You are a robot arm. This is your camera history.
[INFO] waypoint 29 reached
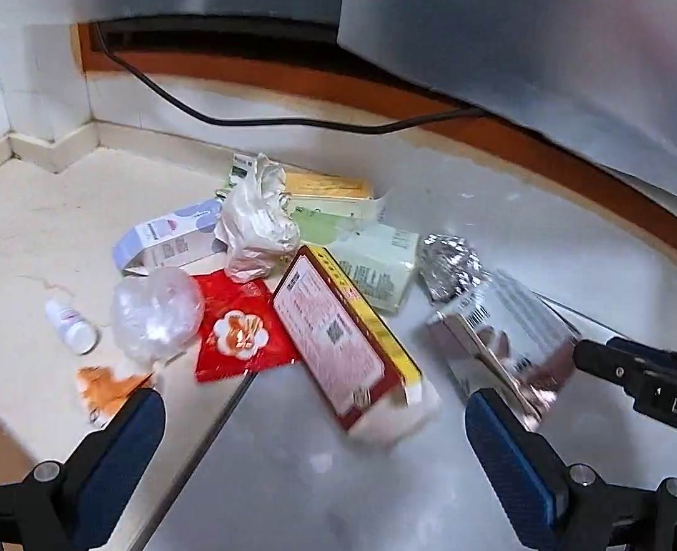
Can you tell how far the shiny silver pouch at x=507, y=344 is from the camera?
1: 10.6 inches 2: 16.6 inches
1
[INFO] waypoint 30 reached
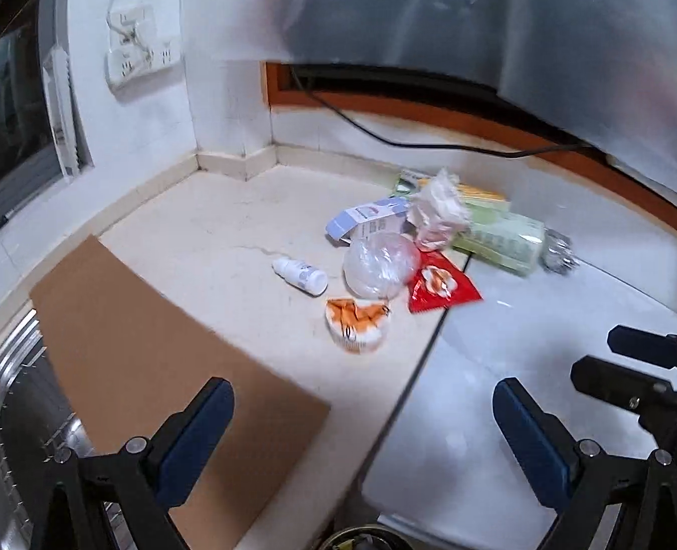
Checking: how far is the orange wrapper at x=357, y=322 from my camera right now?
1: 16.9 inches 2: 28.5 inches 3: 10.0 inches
3
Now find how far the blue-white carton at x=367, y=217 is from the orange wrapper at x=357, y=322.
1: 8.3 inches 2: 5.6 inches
2
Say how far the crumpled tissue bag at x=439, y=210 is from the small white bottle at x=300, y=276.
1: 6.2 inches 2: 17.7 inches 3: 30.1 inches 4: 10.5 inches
1
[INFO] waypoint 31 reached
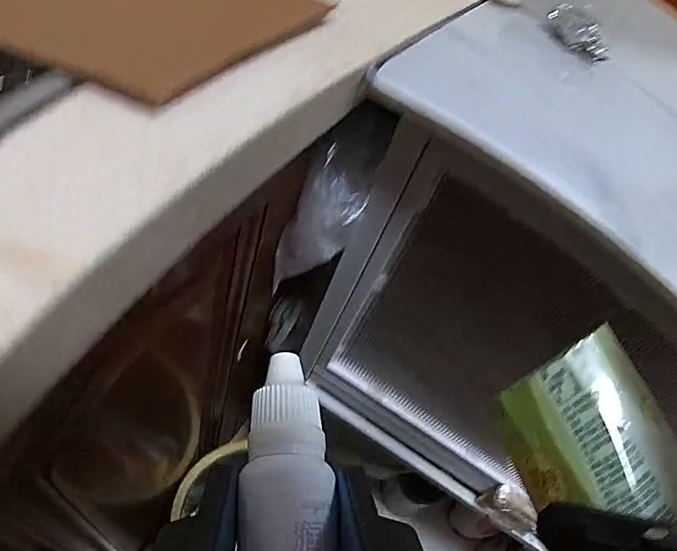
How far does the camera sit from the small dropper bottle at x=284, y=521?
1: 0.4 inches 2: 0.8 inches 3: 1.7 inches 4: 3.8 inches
4
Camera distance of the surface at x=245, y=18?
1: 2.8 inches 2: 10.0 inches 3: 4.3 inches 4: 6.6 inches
2
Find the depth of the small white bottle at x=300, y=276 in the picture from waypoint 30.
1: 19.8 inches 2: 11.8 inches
2
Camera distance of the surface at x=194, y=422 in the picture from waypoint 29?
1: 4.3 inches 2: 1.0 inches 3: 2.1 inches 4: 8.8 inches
4
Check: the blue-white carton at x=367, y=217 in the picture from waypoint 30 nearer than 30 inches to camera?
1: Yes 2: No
1
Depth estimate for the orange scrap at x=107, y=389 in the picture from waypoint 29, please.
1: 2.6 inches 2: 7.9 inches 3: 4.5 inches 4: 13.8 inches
2
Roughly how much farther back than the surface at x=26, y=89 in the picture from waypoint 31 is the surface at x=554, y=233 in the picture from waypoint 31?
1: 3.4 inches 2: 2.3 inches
1
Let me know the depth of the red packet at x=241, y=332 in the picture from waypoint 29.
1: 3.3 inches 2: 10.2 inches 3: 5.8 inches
2
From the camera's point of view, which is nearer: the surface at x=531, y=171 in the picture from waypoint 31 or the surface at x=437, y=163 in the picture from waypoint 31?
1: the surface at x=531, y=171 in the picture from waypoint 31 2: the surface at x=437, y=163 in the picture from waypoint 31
1
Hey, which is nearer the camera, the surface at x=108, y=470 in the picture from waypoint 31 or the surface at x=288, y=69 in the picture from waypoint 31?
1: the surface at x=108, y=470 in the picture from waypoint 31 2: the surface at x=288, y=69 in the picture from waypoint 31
2
